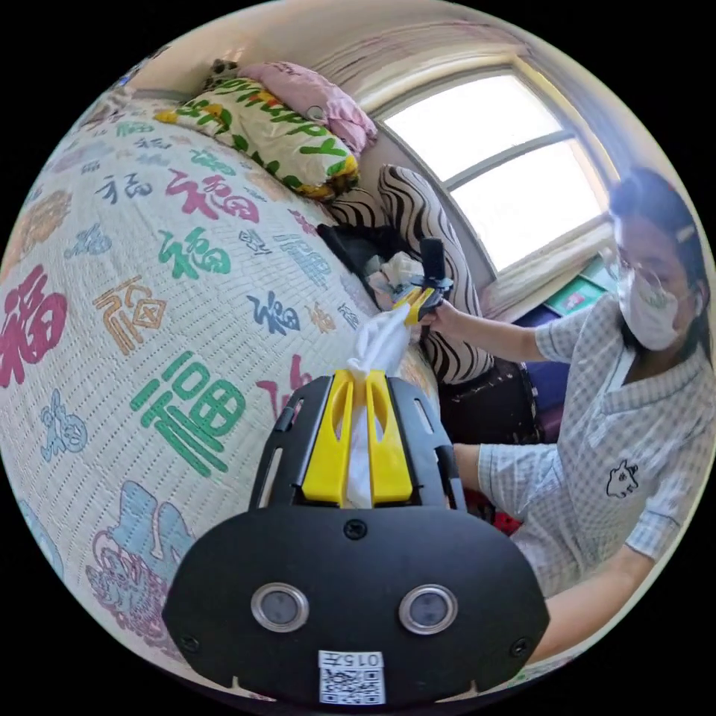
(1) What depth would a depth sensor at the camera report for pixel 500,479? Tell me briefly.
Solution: Roughly 456 millimeters from the viewpoint.
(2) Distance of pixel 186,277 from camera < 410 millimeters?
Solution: yes
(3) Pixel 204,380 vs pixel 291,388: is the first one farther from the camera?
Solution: no
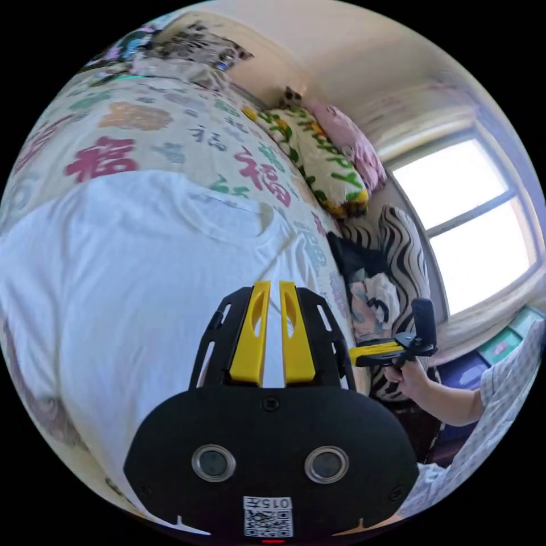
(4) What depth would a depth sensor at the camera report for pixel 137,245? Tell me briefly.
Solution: Roughly 132 millimeters from the viewpoint.
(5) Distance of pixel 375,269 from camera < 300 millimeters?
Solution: no
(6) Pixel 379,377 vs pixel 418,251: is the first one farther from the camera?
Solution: no
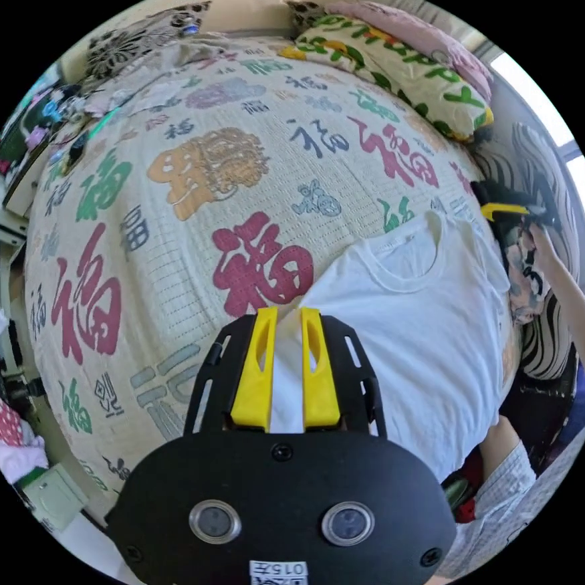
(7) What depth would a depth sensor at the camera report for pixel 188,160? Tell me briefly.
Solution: Roughly 231 millimeters from the viewpoint.
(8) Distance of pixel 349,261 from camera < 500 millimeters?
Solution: yes
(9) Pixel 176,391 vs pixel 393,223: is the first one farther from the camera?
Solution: no
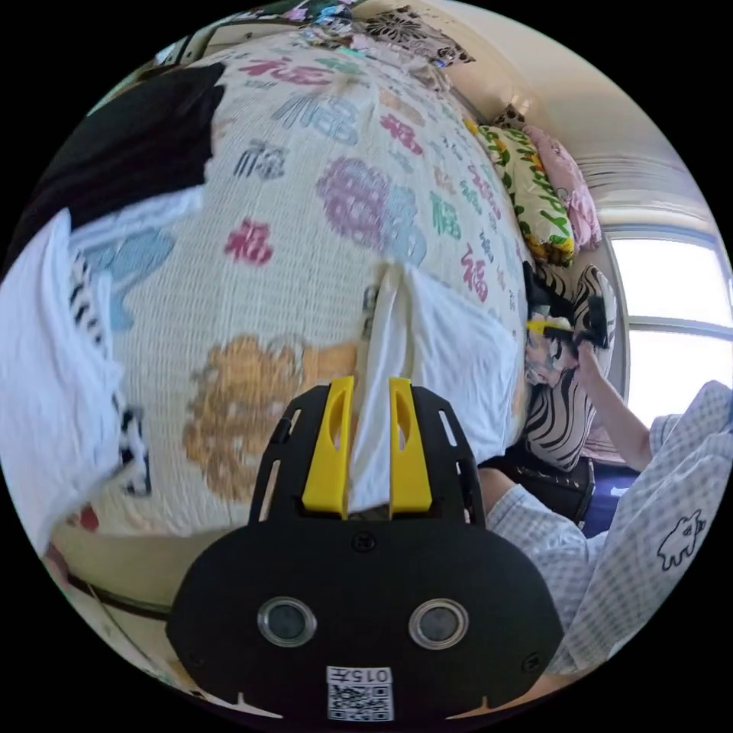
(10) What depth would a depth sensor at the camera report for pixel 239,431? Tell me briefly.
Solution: Roughly 167 millimeters from the viewpoint.
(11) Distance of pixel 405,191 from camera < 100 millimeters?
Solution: no
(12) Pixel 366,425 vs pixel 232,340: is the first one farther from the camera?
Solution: yes
